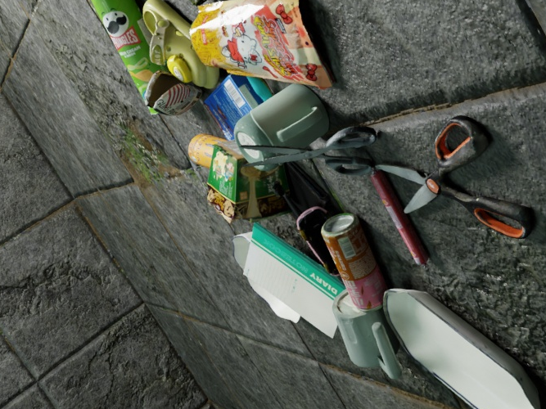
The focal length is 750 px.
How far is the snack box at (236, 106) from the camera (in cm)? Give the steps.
Edge pixels: (264, 80), (219, 127)
Actual span ≈ 10.1 cm
Span in the image = √((264 - 219)² + (127 - 80)²) = 65 px
Distance from the camera = focal length · actual span / span in the image = 750 · 10.1 / 65 = 116.5 cm
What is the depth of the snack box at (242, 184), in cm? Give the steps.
Edge pixels: (207, 184), (286, 184)
Actual span ≈ 12.5 cm
Span in the image = 286 - 207 = 79 px
Distance from the camera = focal length · actual span / span in the image = 750 · 12.5 / 79 = 118.7 cm
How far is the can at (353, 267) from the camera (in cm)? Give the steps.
Edge pixels: (335, 215), (375, 308)
Actual span ≈ 14.9 cm
Span in the image = √((375 - 335)² + (308 - 215)²) = 101 px
Distance from the camera = focal length · actual span / span in the image = 750 · 14.9 / 101 = 110.6 cm
